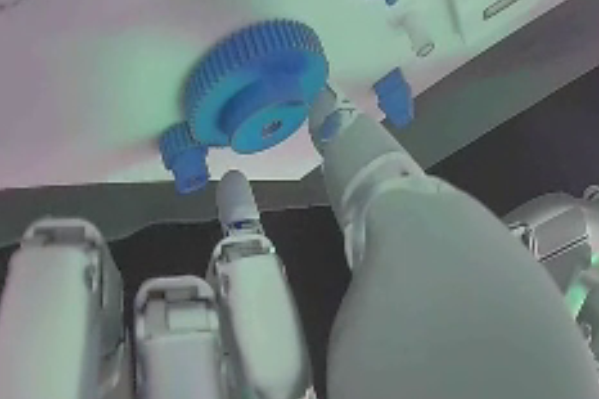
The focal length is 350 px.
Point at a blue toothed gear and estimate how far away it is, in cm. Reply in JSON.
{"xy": [260, 81], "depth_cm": 11.9}
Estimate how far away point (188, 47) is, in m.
0.106
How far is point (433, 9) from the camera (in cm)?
15.3
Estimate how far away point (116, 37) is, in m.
0.084
